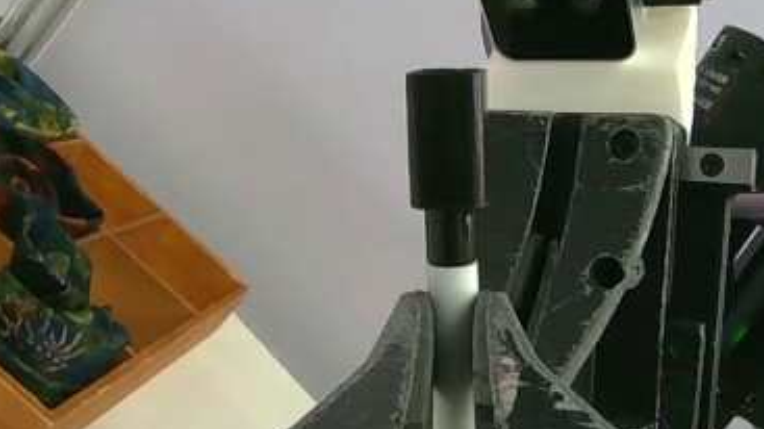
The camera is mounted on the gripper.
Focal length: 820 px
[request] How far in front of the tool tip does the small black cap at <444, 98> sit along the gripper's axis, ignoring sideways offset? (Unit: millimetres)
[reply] 19 millimetres
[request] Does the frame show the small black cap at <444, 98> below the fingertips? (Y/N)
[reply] N
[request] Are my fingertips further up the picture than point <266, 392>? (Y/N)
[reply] Y
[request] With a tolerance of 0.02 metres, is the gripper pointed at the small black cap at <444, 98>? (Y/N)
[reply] N
